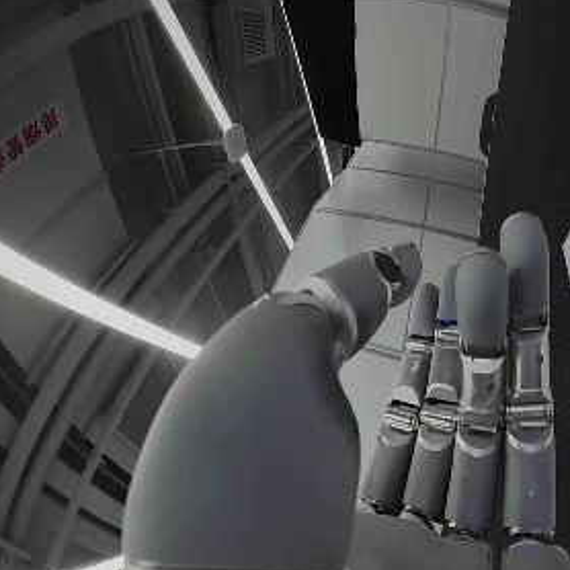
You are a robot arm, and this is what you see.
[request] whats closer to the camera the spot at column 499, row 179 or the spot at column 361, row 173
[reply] The spot at column 499, row 179.
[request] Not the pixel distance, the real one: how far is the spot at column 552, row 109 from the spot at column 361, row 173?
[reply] 1.99 meters.
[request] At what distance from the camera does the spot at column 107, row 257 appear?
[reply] 1.99 meters.
